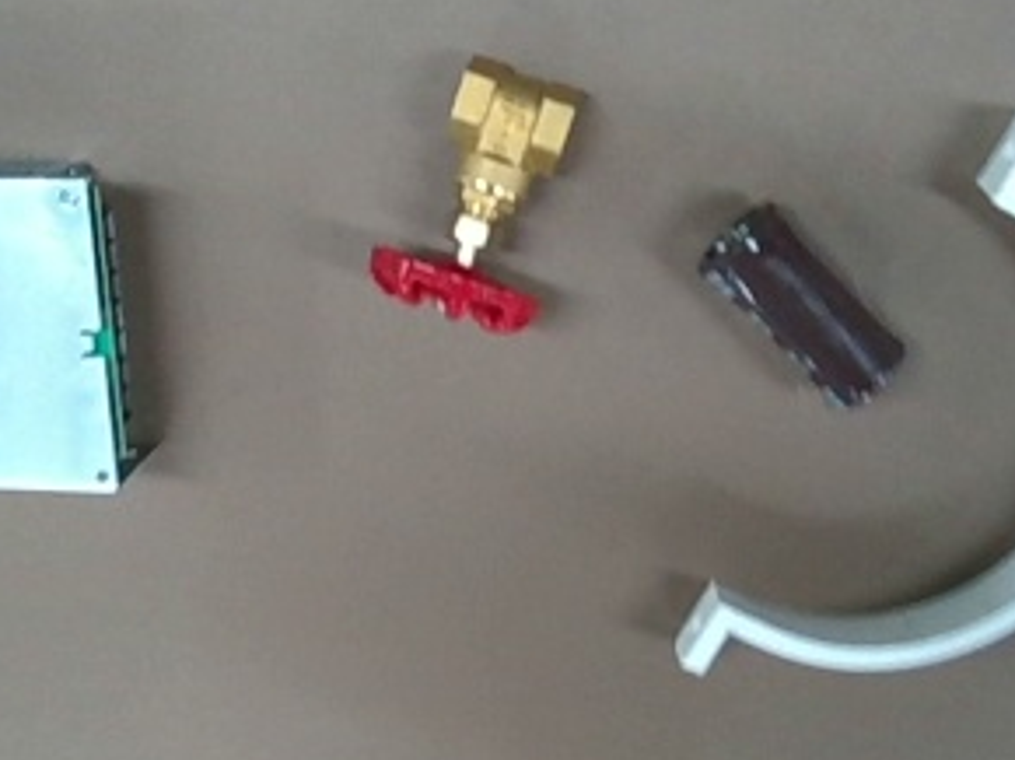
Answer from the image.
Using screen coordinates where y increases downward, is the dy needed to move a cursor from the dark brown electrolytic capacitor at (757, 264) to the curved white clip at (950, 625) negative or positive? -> Positive
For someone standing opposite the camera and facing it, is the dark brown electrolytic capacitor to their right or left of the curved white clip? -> Right
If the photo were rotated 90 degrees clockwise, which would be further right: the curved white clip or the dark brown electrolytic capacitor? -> The dark brown electrolytic capacitor
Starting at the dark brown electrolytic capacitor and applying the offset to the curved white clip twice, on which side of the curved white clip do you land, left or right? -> Right
